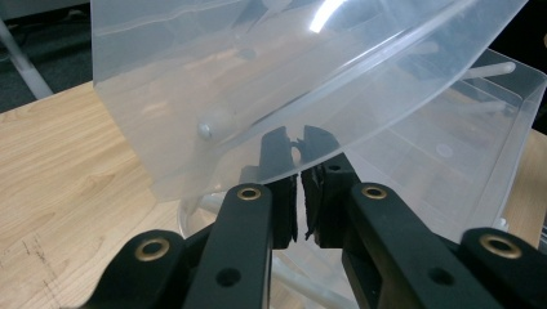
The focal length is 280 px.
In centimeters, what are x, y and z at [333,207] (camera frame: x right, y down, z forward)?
(1.9, 1.7, 8.7)

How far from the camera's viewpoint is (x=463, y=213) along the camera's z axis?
347 mm

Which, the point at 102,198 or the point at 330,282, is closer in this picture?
the point at 330,282

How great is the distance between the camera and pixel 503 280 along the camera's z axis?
51 millimetres

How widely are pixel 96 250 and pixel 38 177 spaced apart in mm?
122

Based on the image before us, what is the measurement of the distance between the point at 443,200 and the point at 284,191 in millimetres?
346

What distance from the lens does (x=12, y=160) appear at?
32.1cm

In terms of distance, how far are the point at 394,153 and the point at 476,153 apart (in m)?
0.13

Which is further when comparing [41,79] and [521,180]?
[41,79]

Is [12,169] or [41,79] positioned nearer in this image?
[12,169]

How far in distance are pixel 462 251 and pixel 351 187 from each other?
0.103 ft

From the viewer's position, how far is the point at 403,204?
0.240 ft

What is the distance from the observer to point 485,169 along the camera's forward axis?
1.282 feet

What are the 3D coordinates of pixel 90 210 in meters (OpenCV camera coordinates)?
(-0.194, 0.059, 0.295)

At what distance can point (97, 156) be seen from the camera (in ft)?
1.11

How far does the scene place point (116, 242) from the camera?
27.7 cm

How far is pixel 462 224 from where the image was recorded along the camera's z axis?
0.34 m

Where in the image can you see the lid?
(271, 83)
